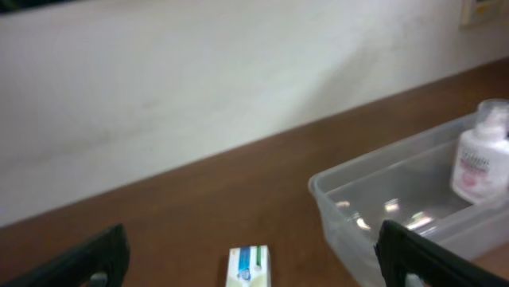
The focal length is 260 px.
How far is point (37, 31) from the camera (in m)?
0.466
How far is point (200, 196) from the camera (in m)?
0.514
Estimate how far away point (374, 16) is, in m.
0.648
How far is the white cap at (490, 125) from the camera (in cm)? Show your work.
Actual size ~ 3.6 cm
Edge pixels: (490, 112), (490, 140)
Size in the image = 140 - 112 = 28 px
Depth = focal length * actual size / size in the image = 260 * 3.6 / 28 = 33.4 cm
